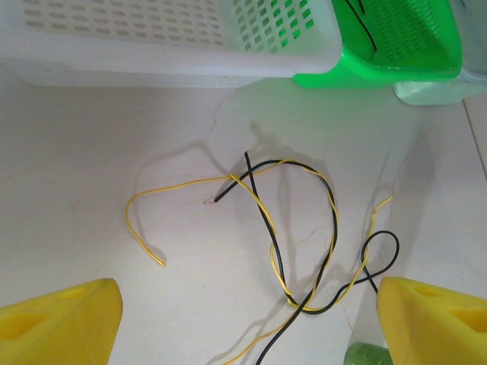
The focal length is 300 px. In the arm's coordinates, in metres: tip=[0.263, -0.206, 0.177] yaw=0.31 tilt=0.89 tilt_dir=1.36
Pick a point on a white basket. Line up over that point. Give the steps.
White basket: pixel (205, 56)
Spot straight below the gripper: (139, 282)
Gap right in the image ≈ 0.004 m
Gap up in the image ≈ 0.128 m
Image right, in the arm's axes = (cos(yaw), sin(yaw)) = (cos(0.31), sin(0.31)) = (0.952, 0.305)
Image up, in the arm's axes = (-sin(yaw), cos(yaw)) = (-0.305, 0.952)
Move = gap right × image right + gap up × image up = 0.004 × (0.952, 0.305) + 0.128 × (-0.305, 0.952) = (-0.035, 0.123) m
New position = tip + move = (0.263, -0.206) + (-0.035, 0.123) = (0.228, -0.083) m
Distance to move = √((-0.035)² + 0.123²) = 0.128 m
Lined up before the move (within 0.02 m)? 0.128 ≥ 0.02, so no
